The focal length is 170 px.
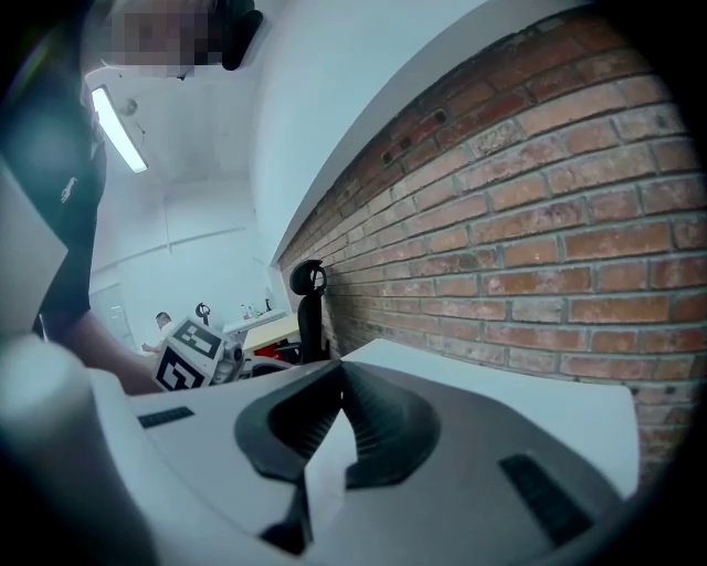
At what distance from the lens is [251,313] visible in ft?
5.903

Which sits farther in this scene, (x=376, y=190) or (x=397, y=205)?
(x=376, y=190)

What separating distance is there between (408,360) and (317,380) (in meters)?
0.483

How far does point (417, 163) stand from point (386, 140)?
5.36 inches

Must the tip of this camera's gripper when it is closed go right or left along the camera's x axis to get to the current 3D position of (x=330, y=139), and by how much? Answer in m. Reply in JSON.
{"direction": "left", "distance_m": 0.051}

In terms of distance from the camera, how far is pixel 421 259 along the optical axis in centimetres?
44.1

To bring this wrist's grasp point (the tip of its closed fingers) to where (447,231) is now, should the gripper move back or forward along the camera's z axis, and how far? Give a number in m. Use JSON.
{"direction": "forward", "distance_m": 0.249}

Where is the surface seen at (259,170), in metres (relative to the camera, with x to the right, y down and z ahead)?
(-0.945, -1.146, 1.404)

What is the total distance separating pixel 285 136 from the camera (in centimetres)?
65.2

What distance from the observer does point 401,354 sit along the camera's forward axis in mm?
525

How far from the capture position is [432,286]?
0.432 m

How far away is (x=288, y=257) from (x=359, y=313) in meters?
1.191

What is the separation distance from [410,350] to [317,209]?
2.667 feet

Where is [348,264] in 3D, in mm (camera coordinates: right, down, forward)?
(-11, -79, 757)

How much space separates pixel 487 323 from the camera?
1.045ft

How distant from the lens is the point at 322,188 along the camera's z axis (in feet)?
2.059

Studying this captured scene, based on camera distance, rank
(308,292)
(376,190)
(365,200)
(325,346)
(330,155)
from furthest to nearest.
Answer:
(325,346) → (308,292) → (365,200) → (376,190) → (330,155)

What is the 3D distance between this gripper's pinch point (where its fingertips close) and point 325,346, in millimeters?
876

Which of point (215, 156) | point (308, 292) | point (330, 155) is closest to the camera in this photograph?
point (330, 155)

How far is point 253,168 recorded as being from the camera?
1680 millimetres

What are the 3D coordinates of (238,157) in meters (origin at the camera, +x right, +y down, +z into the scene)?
(-1.591, -1.757, 1.759)

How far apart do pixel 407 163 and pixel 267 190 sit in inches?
49.19

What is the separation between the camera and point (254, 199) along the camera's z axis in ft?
6.640

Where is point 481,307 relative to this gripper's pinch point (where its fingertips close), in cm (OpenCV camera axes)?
(30.9, 0.7, 22.1)

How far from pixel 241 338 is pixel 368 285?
5.590 feet

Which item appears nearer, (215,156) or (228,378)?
(228,378)

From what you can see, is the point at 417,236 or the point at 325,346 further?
the point at 325,346
